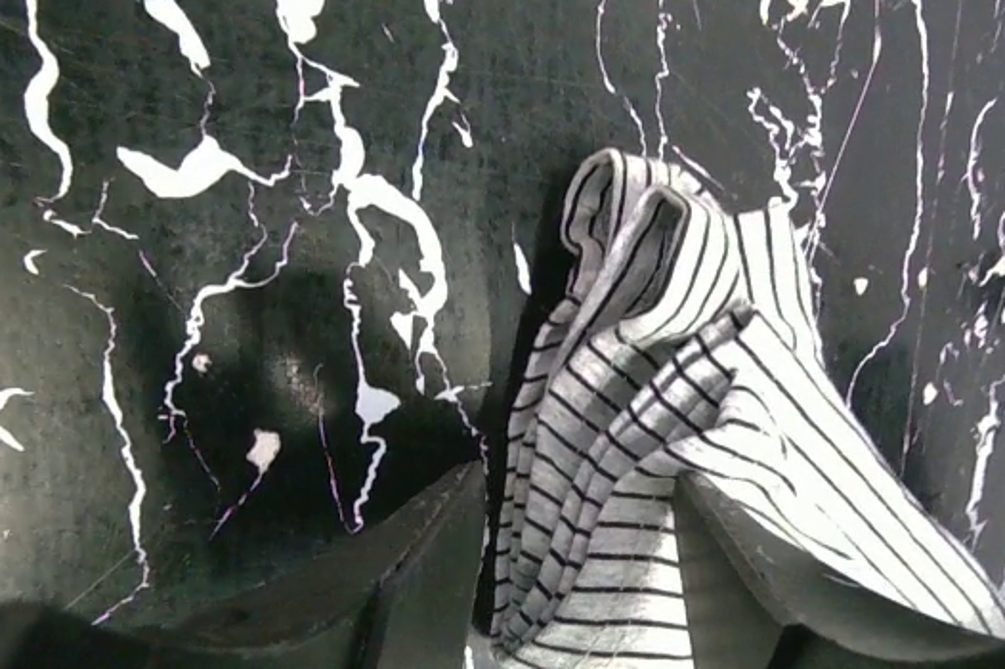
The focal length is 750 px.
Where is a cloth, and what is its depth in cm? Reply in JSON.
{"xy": [677, 360], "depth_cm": 14.0}
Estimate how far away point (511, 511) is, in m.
0.15
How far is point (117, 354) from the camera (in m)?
0.12
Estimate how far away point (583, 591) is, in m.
0.14
